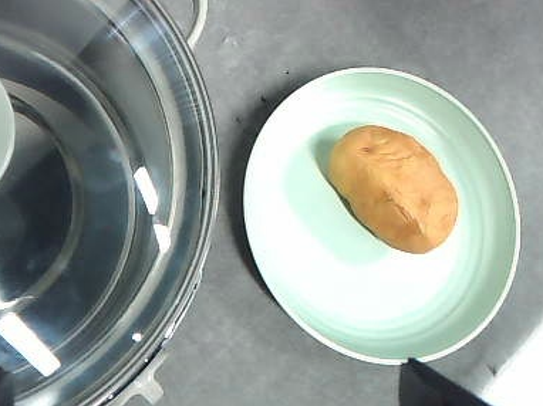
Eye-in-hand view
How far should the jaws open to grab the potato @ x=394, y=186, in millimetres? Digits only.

64

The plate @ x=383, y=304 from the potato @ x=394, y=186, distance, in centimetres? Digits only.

8.5

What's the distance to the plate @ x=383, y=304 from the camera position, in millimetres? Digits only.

448

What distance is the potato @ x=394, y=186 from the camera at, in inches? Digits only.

16.5

